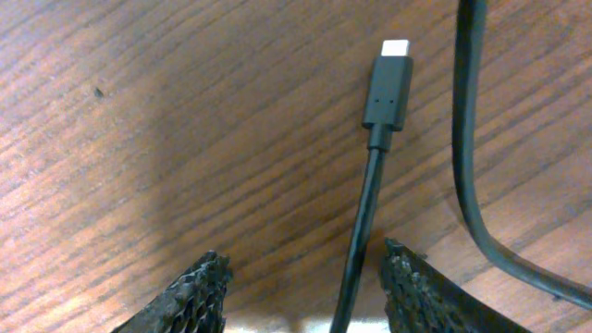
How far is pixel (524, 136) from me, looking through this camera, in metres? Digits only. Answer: 0.096
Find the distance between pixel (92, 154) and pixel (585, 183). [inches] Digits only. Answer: 6.4
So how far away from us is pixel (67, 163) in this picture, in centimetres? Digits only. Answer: 10.1
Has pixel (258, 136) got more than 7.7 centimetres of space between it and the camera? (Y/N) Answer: Y
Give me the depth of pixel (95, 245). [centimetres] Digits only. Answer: 10.1
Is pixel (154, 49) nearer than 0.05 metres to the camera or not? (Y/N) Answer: N
